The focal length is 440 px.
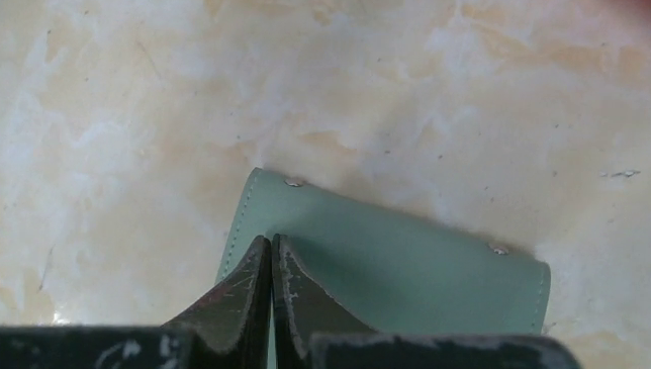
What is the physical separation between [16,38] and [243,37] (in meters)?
0.108

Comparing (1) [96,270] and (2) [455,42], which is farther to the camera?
(1) [96,270]

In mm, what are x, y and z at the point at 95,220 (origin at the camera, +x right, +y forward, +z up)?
(-99, 178, -16)

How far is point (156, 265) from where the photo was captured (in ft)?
0.573

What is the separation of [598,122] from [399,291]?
3.36 inches

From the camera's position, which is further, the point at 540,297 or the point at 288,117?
the point at 288,117

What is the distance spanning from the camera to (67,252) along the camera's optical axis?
0.593ft

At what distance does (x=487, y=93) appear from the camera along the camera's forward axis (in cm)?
15.6

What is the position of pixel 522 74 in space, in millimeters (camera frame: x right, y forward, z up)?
(66, 154, 37)

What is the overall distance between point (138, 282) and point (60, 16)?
0.395 feet

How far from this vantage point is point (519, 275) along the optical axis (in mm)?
146

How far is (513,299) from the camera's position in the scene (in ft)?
0.475

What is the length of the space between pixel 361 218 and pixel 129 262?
0.099 m

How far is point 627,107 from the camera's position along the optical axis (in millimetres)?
150

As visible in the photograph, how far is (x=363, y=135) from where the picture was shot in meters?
0.162

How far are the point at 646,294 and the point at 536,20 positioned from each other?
0.316 feet

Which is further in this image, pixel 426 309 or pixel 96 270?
pixel 96 270

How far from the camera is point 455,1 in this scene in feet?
0.513

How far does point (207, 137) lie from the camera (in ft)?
0.559

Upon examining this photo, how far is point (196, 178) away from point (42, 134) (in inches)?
3.01

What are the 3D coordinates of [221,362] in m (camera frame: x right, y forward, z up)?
(-0.010, 0.042, -0.018)
